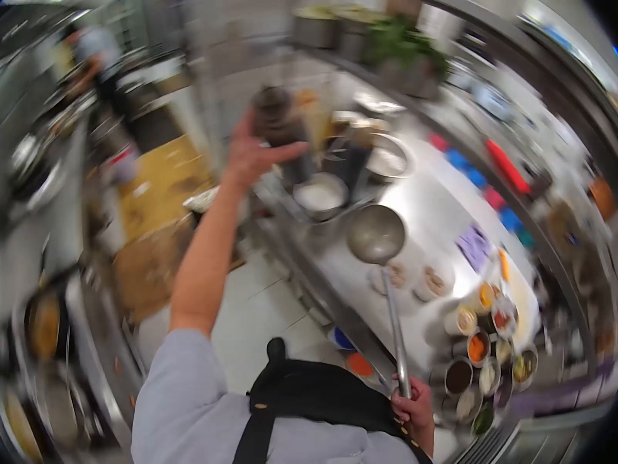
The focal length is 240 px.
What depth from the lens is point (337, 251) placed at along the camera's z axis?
0.768m

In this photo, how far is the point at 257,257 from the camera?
4.930 ft

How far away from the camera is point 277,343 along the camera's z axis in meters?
1.289

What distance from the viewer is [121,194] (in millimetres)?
1540

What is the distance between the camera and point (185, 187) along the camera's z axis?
5.583ft

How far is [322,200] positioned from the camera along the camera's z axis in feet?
2.163

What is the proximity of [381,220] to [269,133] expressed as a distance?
12.55 inches

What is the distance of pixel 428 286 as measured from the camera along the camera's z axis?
0.702 meters

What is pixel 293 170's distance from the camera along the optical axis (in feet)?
1.427

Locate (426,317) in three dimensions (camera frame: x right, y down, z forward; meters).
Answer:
(0.393, 0.284, 0.691)

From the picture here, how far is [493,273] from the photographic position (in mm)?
786

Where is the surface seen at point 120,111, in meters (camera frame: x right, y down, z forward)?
(-1.979, -1.282, 1.698)

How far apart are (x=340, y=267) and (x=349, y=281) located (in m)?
0.053

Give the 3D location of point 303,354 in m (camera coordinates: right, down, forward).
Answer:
(-0.024, 0.728, 1.299)
